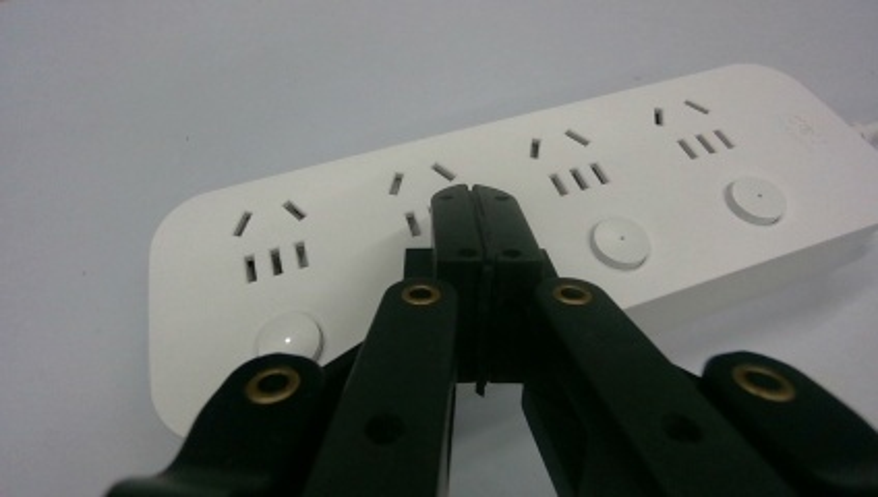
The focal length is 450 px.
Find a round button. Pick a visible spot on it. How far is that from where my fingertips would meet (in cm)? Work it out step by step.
Where the fingertips would meet: pixel (479, 256), depth ~ 11.2 cm
Round button: pixel (620, 241), depth ~ 11.5 cm
Forward = object depth - fingertip depth = 11.5 - 11.2 = 0.3 cm
Right of the fingertips ~ 3.6 cm
Down from the fingertips ~ -0.4 cm
Distance = sqrt(forward**2 + right**2 + down**2) = sqrt(0.3**2 + 3.6**2 + (-0.4)**2) = 3.6 cm
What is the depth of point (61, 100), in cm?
19.5
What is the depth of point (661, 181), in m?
0.128
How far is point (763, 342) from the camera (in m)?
0.135
